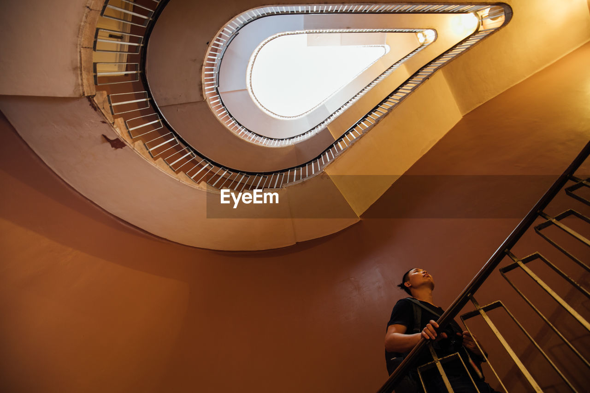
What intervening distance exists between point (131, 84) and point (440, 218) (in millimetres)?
6287

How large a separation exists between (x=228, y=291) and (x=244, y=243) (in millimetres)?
818

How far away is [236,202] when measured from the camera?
4434 millimetres

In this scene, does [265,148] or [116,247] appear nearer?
[116,247]

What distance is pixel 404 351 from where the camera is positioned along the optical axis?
7.04ft

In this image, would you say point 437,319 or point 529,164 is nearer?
point 437,319

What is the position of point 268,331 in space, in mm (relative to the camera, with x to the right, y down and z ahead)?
(-413, 2147, 4527)

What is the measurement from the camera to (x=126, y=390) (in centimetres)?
395

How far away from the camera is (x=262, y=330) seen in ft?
14.9

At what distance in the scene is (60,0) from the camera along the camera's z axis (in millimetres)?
2549

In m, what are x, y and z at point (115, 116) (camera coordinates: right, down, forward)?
(-2.14, -0.95, 3.40)

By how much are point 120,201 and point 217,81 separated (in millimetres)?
4600

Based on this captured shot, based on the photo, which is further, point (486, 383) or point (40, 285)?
point (40, 285)

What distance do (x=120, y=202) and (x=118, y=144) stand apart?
933mm

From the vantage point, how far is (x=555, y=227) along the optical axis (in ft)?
13.3

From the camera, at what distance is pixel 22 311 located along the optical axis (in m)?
3.68

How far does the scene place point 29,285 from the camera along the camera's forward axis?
370 centimetres

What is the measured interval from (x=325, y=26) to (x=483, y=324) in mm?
7818

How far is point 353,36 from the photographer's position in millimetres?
10438

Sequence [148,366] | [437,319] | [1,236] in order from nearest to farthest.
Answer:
[437,319], [1,236], [148,366]

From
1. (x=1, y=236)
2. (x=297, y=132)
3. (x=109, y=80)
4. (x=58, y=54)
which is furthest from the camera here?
(x=297, y=132)

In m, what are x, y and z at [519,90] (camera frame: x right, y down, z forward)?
(3.29, -1.55, 4.19)

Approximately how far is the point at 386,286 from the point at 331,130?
5.11 m
